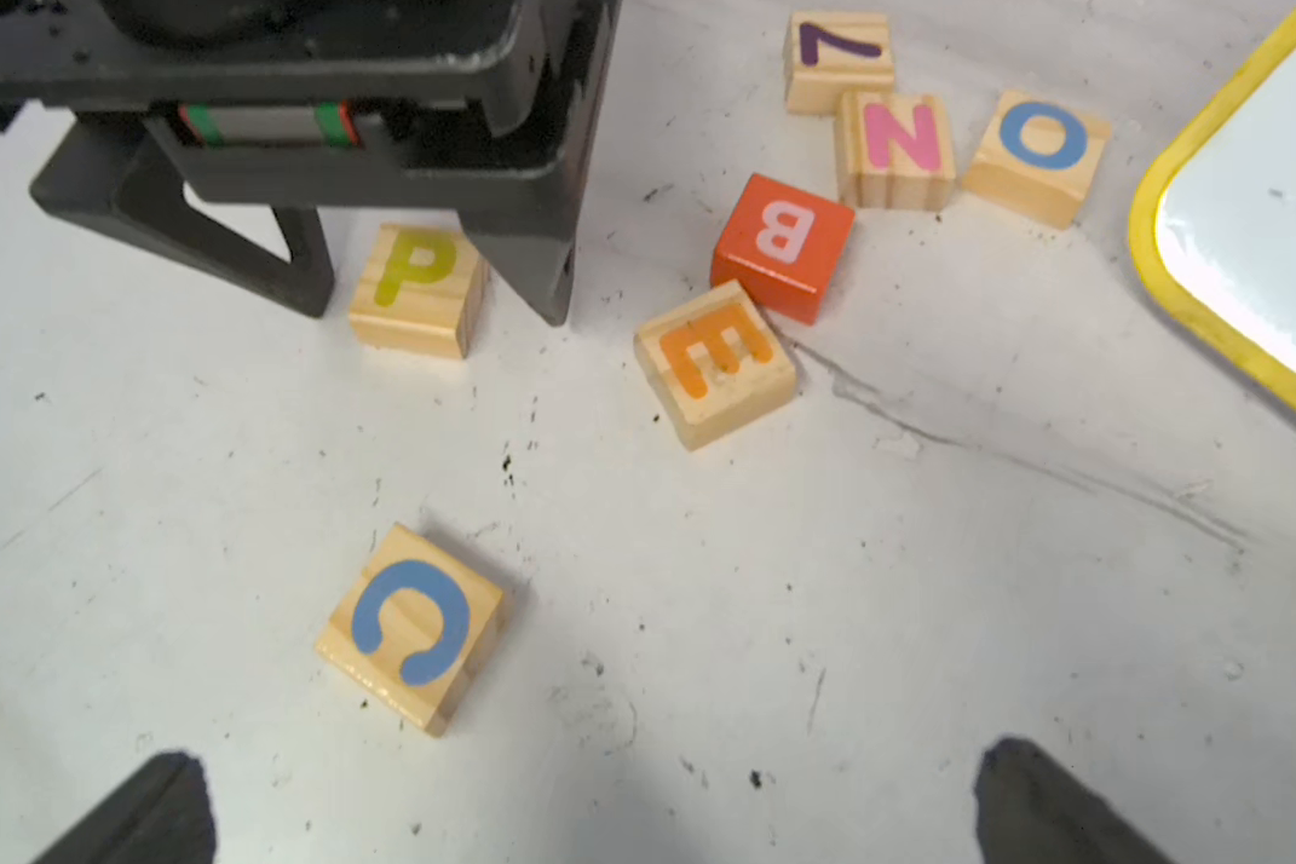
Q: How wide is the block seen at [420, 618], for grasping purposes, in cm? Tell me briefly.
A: The true width of the block seen at [420, 618] is 3.1 cm.
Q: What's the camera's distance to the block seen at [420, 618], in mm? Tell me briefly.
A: From where the picture was taken, the block seen at [420, 618] is about 171 mm away.
